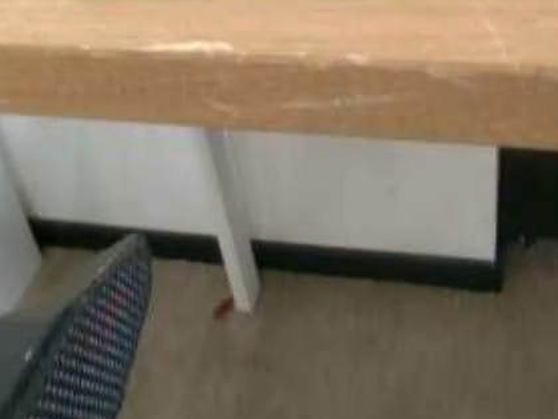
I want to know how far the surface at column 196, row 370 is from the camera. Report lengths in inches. 44.8 inches.
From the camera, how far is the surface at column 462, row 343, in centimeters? Approximately 106.3 centimeters.
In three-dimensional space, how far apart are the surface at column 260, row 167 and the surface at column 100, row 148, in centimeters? It's about 30.2 centimeters.
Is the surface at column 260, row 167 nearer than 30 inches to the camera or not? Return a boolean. false
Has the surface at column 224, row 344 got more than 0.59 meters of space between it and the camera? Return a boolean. true
